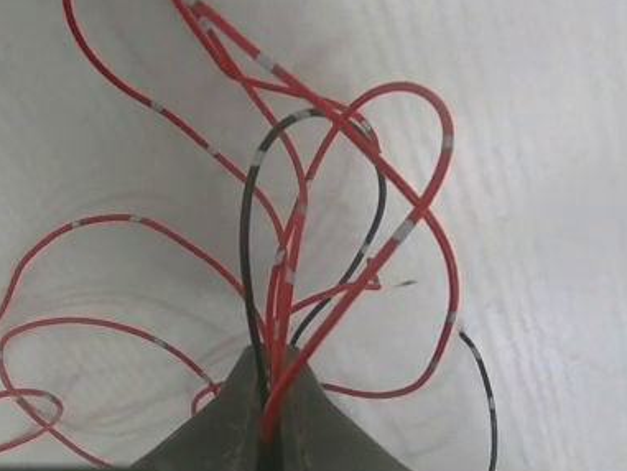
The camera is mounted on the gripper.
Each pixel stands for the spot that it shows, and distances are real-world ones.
[request] Determine the distance from the spot at pixel x=555, y=354 to the spot at pixel x=37, y=130.
[reply] Approx. 14.3 cm.
[request] What distance separates the spot at pixel x=96, y=224 from the spot at pixel x=247, y=425?
[reply] Approx. 7.6 cm.
[request] From this vantage point, how far off is the spot at pixel x=446, y=122?
[reply] Approx. 14.7 cm.
[request] I'd like to know the distance between the spot at pixel x=446, y=122 and the spot at pixel x=206, y=382.
[reply] Approx. 9.1 cm.
